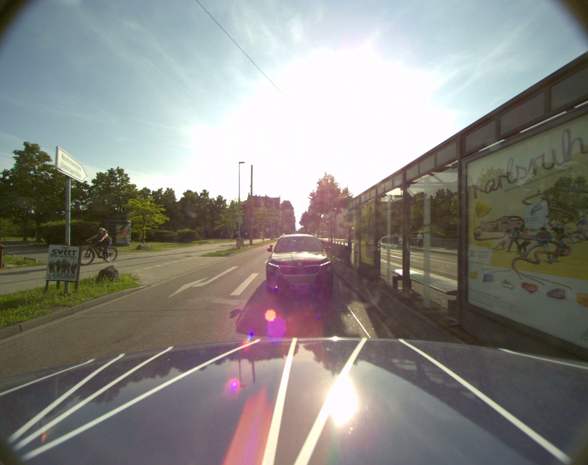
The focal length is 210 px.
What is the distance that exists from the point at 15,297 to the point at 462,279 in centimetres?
899

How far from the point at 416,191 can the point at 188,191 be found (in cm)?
5688

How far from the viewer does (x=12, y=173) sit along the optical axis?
90.7ft

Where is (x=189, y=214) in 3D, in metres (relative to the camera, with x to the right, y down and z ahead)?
(-25.28, -4.85, 49.62)

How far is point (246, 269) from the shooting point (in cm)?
1006

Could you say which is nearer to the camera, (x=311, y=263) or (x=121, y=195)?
(x=311, y=263)

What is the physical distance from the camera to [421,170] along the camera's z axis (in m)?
3.36

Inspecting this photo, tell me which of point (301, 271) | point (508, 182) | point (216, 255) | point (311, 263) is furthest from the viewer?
point (216, 255)

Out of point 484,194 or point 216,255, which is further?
point 216,255

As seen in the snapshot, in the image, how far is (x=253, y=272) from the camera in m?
9.22

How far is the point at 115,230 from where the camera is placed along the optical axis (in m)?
19.6

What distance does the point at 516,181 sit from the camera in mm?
1937

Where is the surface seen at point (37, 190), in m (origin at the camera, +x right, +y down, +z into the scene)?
(-37.69, -6.48, 30.23)

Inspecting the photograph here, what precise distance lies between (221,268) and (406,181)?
8963mm

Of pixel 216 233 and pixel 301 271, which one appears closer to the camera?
pixel 301 271

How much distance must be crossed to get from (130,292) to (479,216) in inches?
320

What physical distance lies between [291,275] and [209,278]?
4507 mm

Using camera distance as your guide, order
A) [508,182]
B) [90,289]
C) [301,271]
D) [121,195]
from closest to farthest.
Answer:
[508,182]
[301,271]
[90,289]
[121,195]

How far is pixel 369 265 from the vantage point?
19.0ft

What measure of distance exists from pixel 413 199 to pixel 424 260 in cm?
405

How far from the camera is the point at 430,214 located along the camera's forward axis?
10.5 feet

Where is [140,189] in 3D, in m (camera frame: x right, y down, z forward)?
(-31.15, -9.08, 41.70)

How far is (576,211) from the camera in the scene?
1.52 metres
